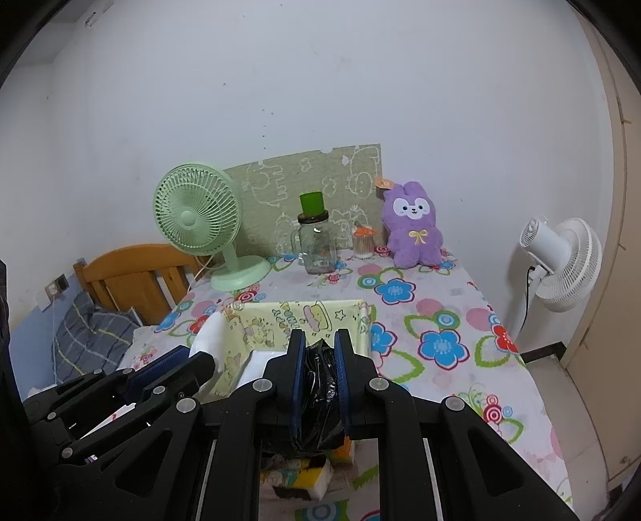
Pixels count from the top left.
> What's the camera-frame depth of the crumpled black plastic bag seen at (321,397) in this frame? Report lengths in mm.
101 millimetres.
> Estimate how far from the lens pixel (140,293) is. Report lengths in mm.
855 millimetres.
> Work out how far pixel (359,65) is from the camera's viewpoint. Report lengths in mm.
455 millimetres.
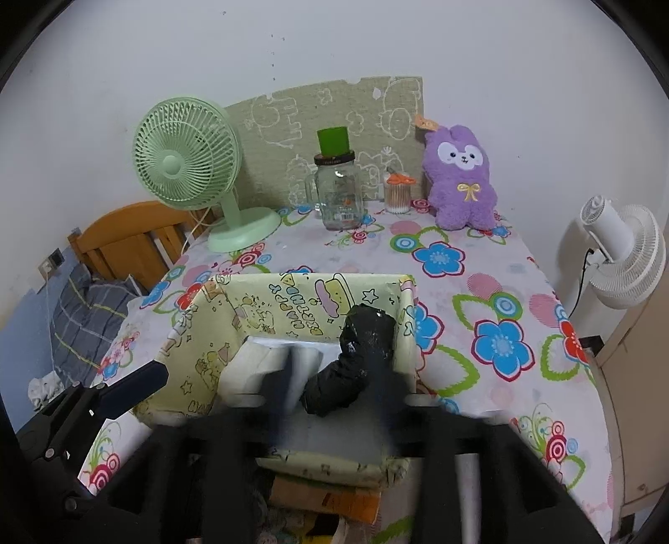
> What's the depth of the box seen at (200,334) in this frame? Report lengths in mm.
221 millimetres.
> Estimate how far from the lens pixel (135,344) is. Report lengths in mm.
322 millimetres.
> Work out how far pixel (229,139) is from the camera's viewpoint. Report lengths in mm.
329 millimetres.
